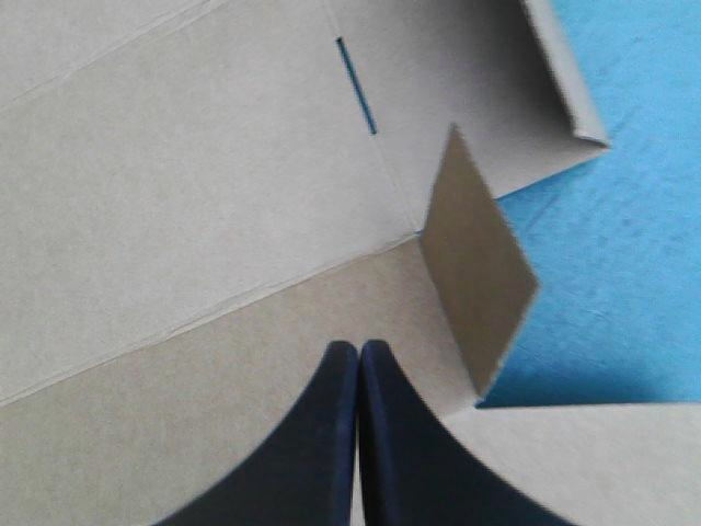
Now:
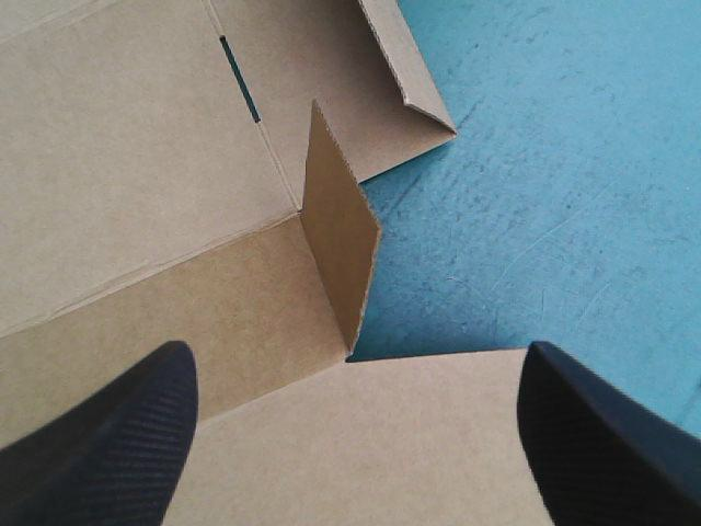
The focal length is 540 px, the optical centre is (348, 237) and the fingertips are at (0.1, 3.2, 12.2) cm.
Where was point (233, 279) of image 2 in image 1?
[348, 307]
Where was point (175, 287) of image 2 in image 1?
[288, 312]
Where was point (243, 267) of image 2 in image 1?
[358, 294]
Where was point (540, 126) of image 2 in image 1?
out of view
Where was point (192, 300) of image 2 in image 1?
[306, 327]
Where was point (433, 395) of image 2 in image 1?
[572, 446]
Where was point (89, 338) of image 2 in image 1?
[204, 361]
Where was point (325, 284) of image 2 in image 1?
[450, 319]
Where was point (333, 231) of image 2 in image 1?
[466, 268]
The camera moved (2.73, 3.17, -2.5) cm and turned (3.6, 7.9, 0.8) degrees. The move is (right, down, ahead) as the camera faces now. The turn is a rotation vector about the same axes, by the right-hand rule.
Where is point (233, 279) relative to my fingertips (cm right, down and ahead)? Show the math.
Same point in image 1: (348, 307)
Lens distortion: small
Without the rotation = (348, 307) rotated by (-3.6, -7.9, -0.8) degrees = (274, 343)
Shift in y = 343 - 279 = 64 px
Pixels from centre = 343 - 237 = 106 px
Depth = (focal length * move down - pixels from centre * move ahead) / shift = (540 * 3.17 - 106 * (-2.5)) / 64 = (1711.8 - (-265)) / 64 = 1976.8 / 64 = 30.9 cm
Right of the camera = (x - centre x) * depth / focal length = (233 - 348) * 30.9 / 540 = -6.6 cm
Down from the camera = (y - centre y) * depth / focal length = (279 - 237) * 30.9 / 540 = 2.4 cm
From the fingertips = (right, down, depth) - fingertips = (-6.6, 2.4, 30.9) - (0.1, 3.2, 12.2) = (-6.7, -0.8, 18.7) cm
Between the fingers? no
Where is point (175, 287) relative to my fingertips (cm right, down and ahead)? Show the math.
Same point in image 1: (288, 312)
Lens distortion: small
Without the rotation = (288, 312) rotated by (-3.6, -7.9, -0.8) degrees = (211, 351)
Shift in y = 351 - 287 = 64 px
Pixels from centre = 351 - 237 = 114 px
Depth = (focal length * move down - pixels from centre * move ahead) / shift = (540 * 3.17 - 114 * (-2.5)) / 64 = (1711.8 - (-285)) / 64 = 1996.8 / 64 = 31.2 cm
Right of the camera = (x - centre x) * depth / focal length = (175 - 348) * 31.2 / 540 = -10.0 cm
Down from the camera = (y - centre y) * depth / focal length = (287 - 237) * 31.2 / 540 = 2.9 cm
From the fingertips = (right, down, depth) - fingertips = (-10.0, 2.9, 31.2) - (0.1, 3.2, 12.2) = (-10.1, -0.3, 19.0) cm
Between the fingers? no
